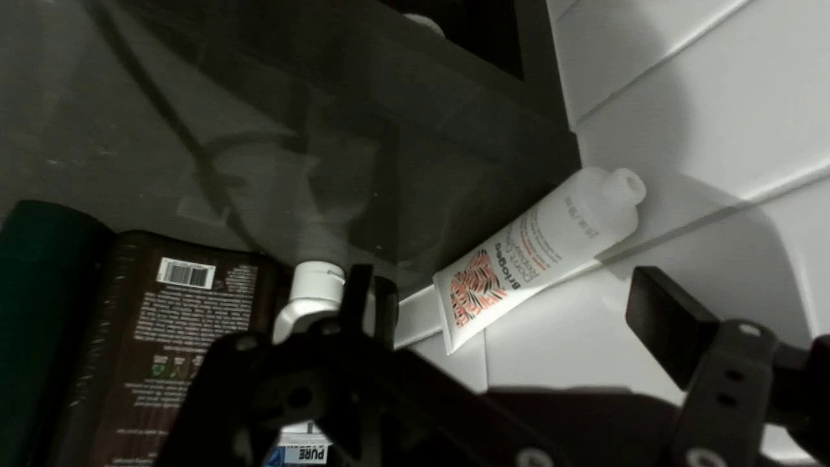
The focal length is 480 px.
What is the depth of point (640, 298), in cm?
15.3
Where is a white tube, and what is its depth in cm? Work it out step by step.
Location: (535, 255)
Opposite edges: (512, 221), (557, 283)
Size in pixels = sqrt((557 - 512)^2 + (283 - 221)^2) = 77 px
Physical size: about 3.1 cm
Depth = focal length * physical size / size in pixels = 480 * 3.1 / 77 = 19.3 cm
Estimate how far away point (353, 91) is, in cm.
15.5
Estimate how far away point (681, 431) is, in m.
0.074
